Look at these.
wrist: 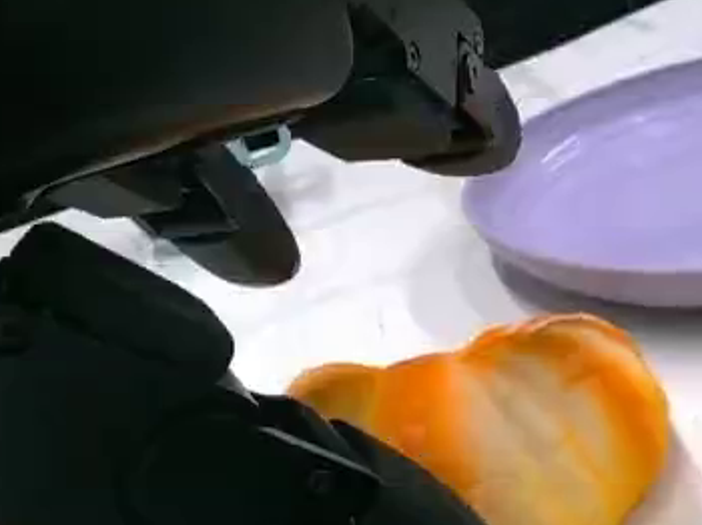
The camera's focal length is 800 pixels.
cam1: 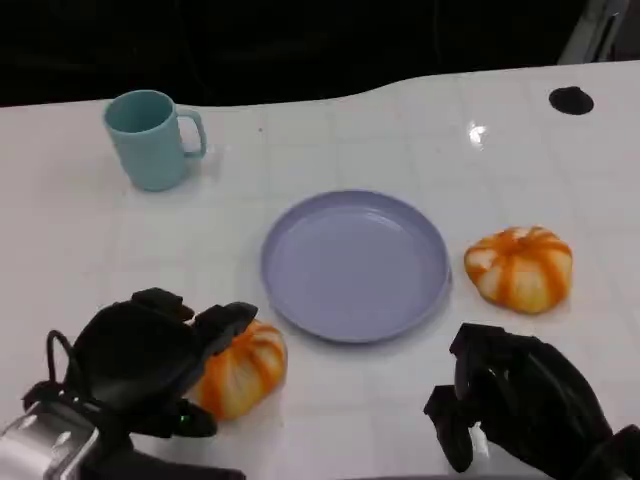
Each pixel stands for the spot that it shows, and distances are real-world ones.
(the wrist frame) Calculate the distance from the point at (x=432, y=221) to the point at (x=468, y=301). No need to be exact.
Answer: Roughly 9 cm.
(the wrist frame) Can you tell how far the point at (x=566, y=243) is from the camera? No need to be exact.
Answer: I'd estimate 30 cm.
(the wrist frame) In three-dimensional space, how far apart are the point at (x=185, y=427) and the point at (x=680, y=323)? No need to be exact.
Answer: Looks like 20 cm.
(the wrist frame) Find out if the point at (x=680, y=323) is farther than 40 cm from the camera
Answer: No
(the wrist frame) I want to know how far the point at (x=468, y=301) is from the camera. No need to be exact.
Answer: 30 cm.
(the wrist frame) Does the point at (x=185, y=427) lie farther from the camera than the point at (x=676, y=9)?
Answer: No
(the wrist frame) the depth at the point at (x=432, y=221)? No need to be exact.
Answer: 38 cm or so.
